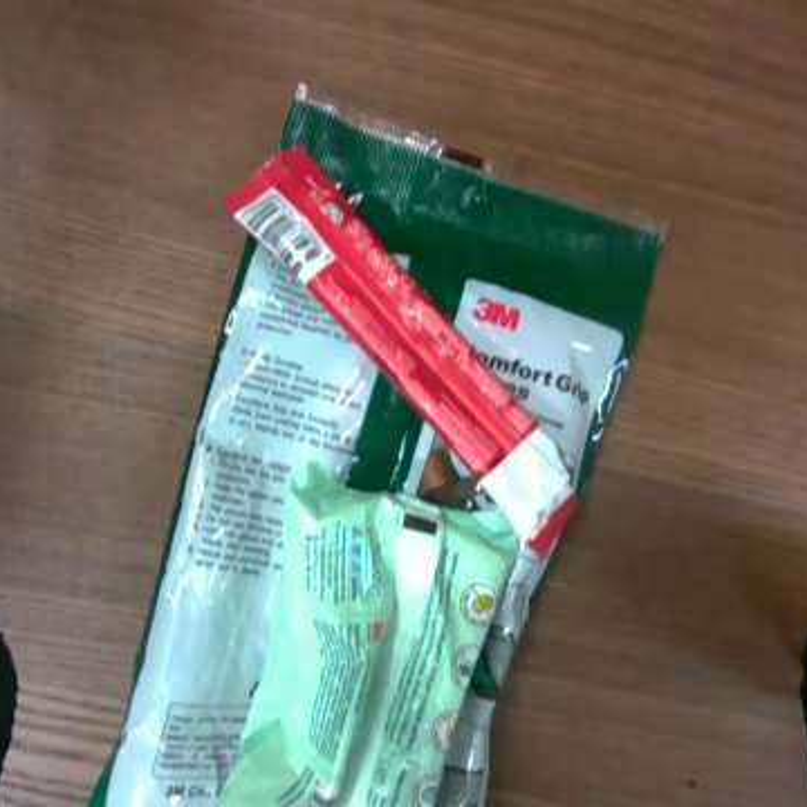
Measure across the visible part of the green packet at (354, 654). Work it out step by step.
Physical size ~ 6.0 cm
Edges: (273, 636), (468, 680)
Size in the image = sqrt((468 - 273)**2 + (680 - 636)**2) = 200 px
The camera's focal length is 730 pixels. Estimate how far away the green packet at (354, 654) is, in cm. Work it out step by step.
Distance = focal length * physical size / size in the image = 730 * 6.0 / 200 = 21.9 cm
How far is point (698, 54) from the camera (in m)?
0.276
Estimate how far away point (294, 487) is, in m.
0.219
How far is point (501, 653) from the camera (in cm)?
24.1
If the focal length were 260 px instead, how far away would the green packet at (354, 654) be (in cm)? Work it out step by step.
Distance = focal length * physical size / size in the image = 260 * 6.0 / 200 = 7.8 cm
